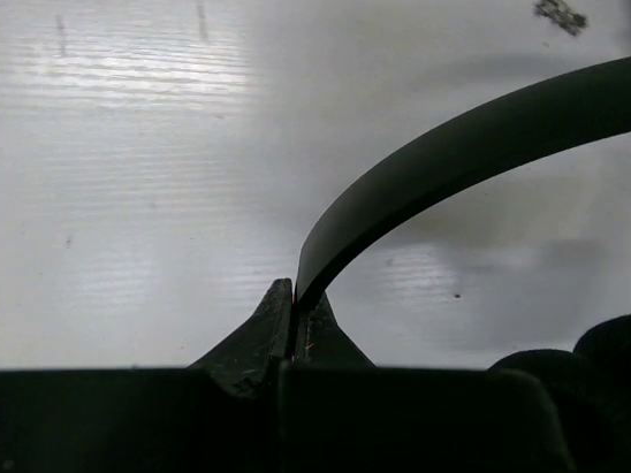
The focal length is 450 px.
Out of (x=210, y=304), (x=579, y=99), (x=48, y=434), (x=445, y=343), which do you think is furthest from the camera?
(x=445, y=343)

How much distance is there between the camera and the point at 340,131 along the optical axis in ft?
0.763

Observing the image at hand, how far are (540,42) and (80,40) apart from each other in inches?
8.74

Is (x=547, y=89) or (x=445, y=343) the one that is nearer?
(x=547, y=89)

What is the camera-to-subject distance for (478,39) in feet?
0.729

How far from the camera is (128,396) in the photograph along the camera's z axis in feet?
0.110

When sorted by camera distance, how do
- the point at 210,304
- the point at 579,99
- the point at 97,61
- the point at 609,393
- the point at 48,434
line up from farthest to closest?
1. the point at 210,304
2. the point at 97,61
3. the point at 609,393
4. the point at 579,99
5. the point at 48,434

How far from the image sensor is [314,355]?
88 mm

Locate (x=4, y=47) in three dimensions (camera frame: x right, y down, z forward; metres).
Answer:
(-0.142, -0.086, 0.207)

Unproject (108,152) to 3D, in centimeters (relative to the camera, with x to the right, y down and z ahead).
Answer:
(-10.4, -4.2, 22.7)

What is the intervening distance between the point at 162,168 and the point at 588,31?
226 mm

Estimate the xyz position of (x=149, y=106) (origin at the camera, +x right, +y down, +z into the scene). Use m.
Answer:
(-0.081, -0.063, 0.221)

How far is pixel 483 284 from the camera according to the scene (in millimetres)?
271

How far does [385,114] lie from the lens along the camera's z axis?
0.759ft

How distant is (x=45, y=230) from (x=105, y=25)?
0.109m

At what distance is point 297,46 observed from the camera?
0.217 metres

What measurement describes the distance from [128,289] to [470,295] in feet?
0.656

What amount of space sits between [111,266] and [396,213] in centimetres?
20.0

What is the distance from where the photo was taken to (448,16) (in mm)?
218

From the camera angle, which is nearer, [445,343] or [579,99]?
[579,99]

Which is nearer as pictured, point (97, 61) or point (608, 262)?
point (97, 61)

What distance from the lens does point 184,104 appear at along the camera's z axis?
222 mm

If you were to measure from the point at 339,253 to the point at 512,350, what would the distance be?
0.762 feet
